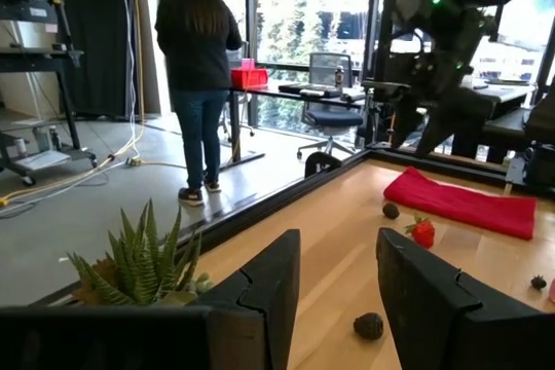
lateral/vertical alignment correction for the dark berry seen at <367, 325>
Answer in a sentence.
That's 0.044 metres right and 0.175 metres down.
Can you tell how far the dark berry seen at <367, 325> is from the camera? Tell me briefly.
Somewhere near 0.316 metres.
How much lateral travel brings the tool tip in line with the small red strawberry seen at <422, 229>? Tell me briefly.
Best guess: 0.147 metres right.
The small red strawberry seen at <422, 229> — depth? Answer in a sentence.
The depth is 0.468 metres.
